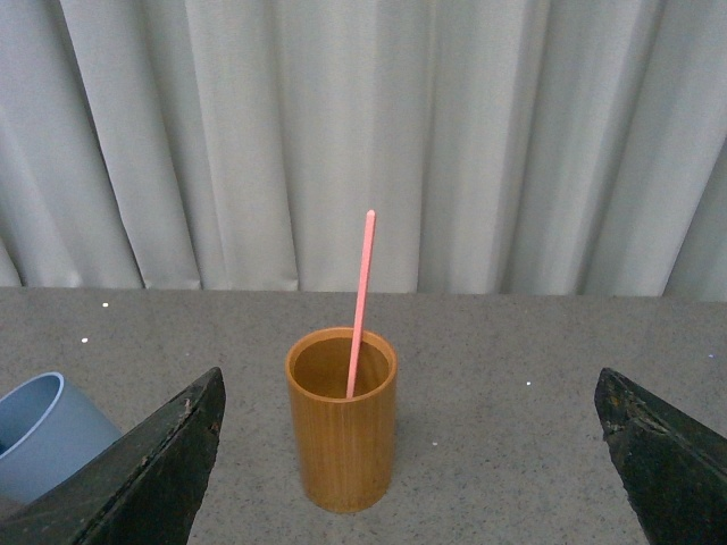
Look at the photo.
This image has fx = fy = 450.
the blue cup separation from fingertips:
0.295m
